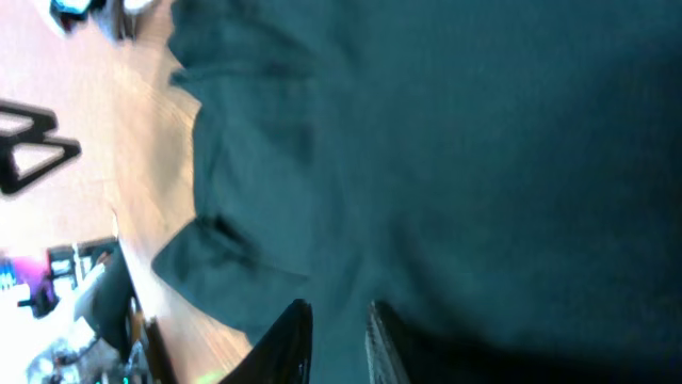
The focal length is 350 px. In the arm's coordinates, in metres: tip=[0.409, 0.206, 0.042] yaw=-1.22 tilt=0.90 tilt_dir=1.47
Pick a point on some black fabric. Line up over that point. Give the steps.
Black fabric: at (439, 137)
Where the gripper would land: (439, 278)
Error right in the picture ≈ -0.002 m
Error up in the picture ≈ 0.052 m
Picture right, in the arm's axes = (cos(yaw), sin(yaw)) = (cos(-1.22), sin(-1.22)) = (0.344, -0.939)
Picture up, in the arm's axes = (-sin(yaw), cos(yaw)) = (0.939, 0.344)
Move = error right × picture right + error up × picture up = -0.002 × (0.344, -0.939) + 0.052 × (0.939, 0.344) = (0.048, 0.020) m
Target = tip + move = (0.409, 0.206) + (0.048, 0.020) = (0.457, 0.226) m
Distance to move = √(0.048² + 0.020²) = 0.052 m
Lined up before moving (within 0.02 m)? 0.052 ≥ 0.02, so no
